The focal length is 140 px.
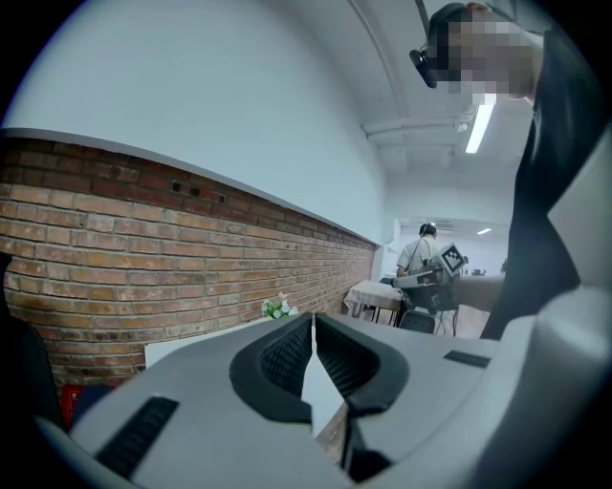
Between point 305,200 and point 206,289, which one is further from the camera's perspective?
point 305,200

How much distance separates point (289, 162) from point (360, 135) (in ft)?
4.778

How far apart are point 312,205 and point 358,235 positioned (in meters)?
1.017

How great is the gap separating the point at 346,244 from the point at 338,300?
0.683 m

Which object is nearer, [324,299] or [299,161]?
[299,161]

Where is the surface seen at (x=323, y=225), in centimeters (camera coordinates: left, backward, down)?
(-13.7, -123.7, -15.8)

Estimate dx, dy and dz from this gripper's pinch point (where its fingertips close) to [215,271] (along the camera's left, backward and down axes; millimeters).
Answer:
(423, -470, 72)

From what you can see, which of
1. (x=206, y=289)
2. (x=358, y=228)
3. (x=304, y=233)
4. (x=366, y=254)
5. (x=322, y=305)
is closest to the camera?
(x=206, y=289)

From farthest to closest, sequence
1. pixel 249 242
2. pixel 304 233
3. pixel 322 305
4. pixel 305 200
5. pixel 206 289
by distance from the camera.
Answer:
pixel 322 305, pixel 304 233, pixel 305 200, pixel 249 242, pixel 206 289

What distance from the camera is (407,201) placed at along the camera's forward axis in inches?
105.64

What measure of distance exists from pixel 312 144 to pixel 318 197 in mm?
337

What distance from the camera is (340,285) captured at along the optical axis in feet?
5.514

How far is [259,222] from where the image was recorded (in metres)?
0.743

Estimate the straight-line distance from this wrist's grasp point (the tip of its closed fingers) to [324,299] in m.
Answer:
1.394

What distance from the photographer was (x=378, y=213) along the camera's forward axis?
7.715 ft

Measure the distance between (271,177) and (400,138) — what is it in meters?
2.498

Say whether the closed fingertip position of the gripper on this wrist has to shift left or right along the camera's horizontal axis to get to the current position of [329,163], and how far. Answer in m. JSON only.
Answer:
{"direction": "right", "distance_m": 0.149}

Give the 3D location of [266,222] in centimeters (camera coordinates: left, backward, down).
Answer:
(23.0, -77.8, -12.2)

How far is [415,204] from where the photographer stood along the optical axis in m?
2.596

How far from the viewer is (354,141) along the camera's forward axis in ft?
4.334

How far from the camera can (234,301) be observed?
2.161 ft

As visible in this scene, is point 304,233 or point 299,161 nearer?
point 299,161

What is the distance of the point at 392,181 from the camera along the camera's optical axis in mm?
2863

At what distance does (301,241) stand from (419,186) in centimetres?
313.8

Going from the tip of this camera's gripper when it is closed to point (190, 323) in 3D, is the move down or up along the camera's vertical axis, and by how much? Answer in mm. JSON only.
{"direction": "down", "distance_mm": 296}

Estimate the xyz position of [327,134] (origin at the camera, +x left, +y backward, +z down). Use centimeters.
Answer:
(-14.5, -91.6, -81.8)

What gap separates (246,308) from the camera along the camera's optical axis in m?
0.714
